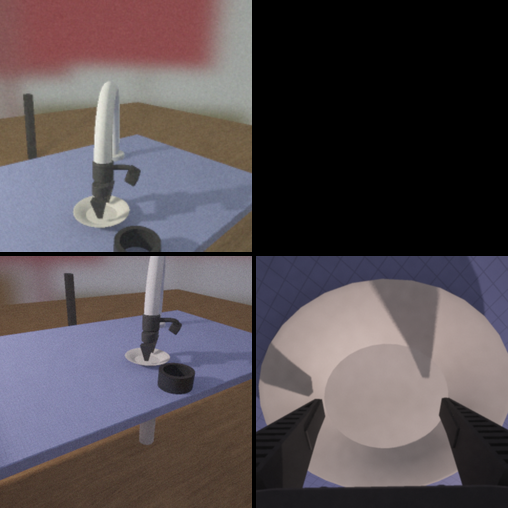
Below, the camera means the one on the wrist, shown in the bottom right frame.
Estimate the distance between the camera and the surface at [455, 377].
119 mm
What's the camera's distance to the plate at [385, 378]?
122 mm
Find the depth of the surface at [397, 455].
151 mm
